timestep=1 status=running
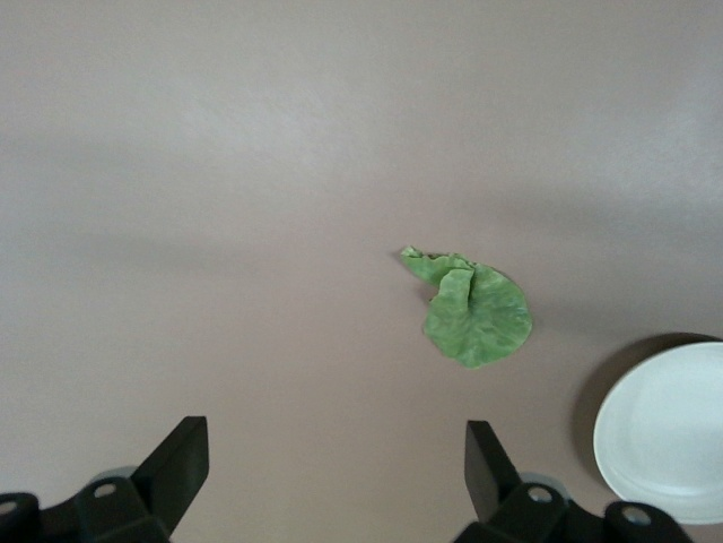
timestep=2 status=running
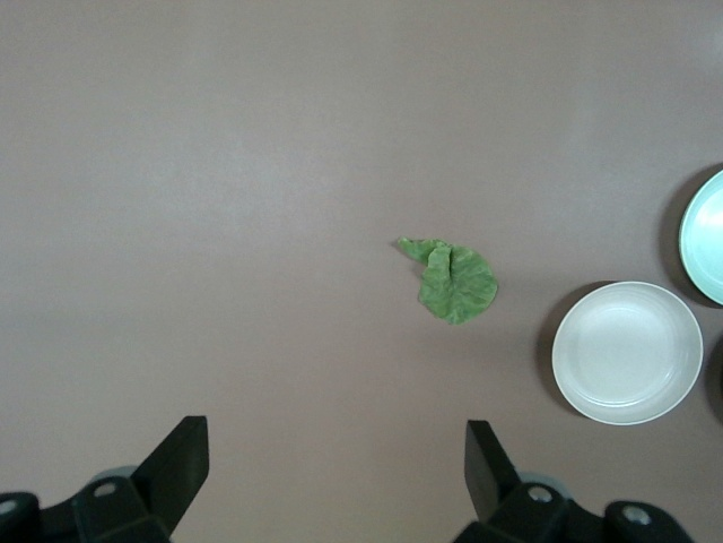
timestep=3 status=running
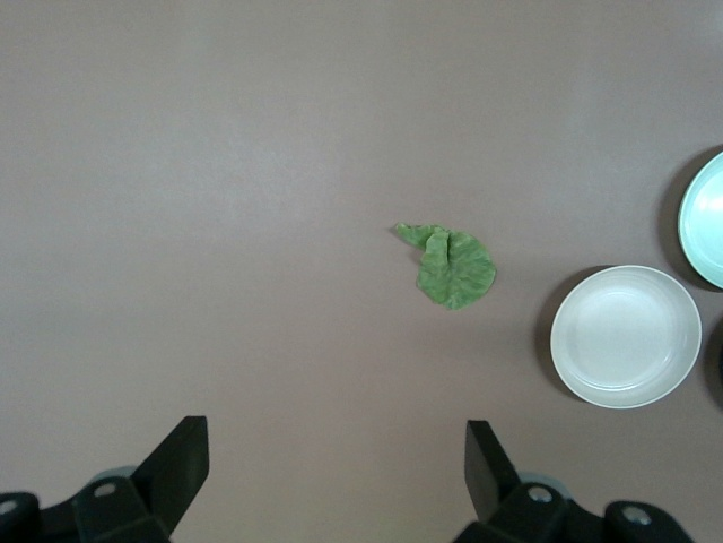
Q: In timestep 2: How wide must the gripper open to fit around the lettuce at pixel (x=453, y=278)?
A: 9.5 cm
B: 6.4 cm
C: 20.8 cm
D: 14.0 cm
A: A: 9.5 cm
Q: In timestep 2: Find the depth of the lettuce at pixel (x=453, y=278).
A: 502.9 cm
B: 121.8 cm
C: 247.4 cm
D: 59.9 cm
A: D: 59.9 cm
